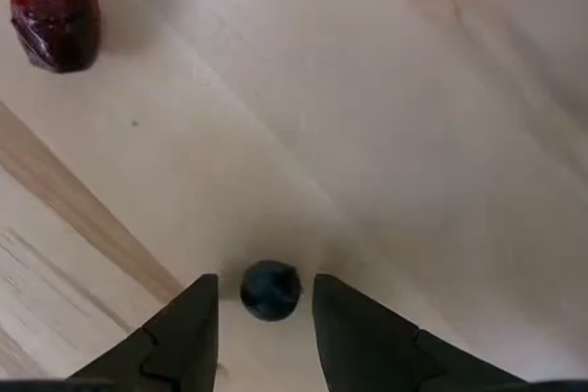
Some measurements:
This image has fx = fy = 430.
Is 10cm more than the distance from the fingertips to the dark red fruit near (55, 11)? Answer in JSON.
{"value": true}

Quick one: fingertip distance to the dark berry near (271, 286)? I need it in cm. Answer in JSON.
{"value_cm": 0.4}

